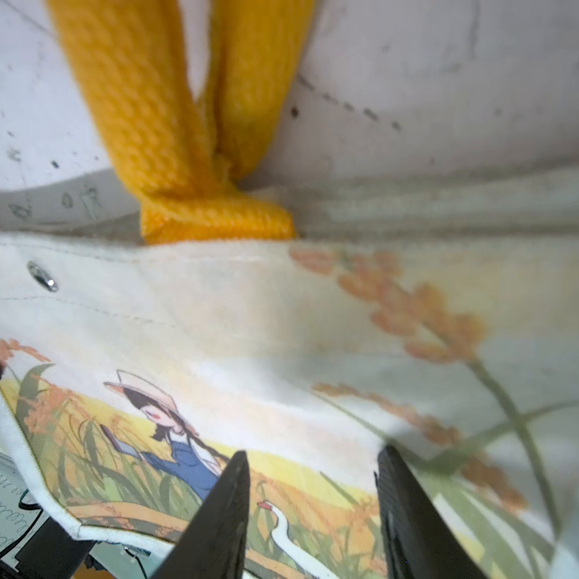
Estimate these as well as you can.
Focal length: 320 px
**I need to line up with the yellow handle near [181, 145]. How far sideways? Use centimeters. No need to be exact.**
From here, 2 cm left.

